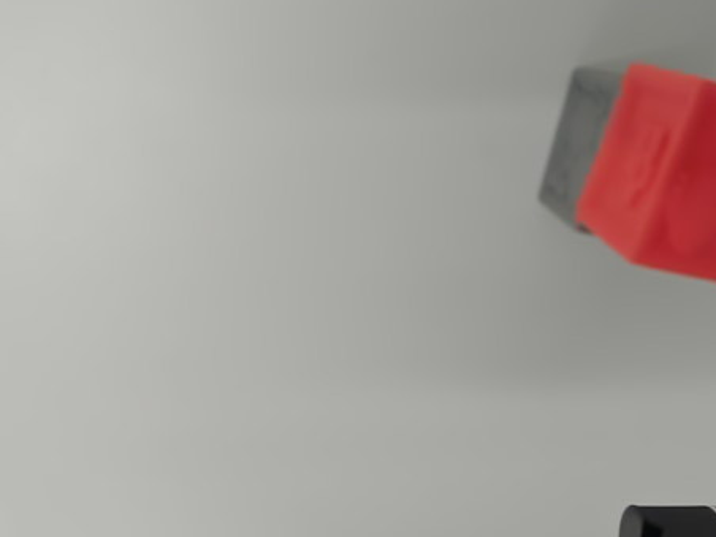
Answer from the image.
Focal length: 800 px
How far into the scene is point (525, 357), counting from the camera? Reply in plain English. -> Seen from the camera, point (525, 357) lies at a depth of 365 mm.
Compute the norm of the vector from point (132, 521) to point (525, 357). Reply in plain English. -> The estimated distance from point (525, 357) to point (132, 521) is 202 mm.
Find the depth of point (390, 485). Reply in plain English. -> Point (390, 485) appears at a camera distance of 380 mm.
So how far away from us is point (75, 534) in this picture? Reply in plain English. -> The distance between the camera and point (75, 534) comes out to 378 mm.
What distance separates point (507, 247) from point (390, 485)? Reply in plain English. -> The straight-line distance between point (507, 247) and point (390, 485) is 126 mm.
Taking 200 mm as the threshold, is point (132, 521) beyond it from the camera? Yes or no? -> Yes
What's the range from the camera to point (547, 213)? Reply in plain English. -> From the lens, point (547, 213) is about 347 mm away.
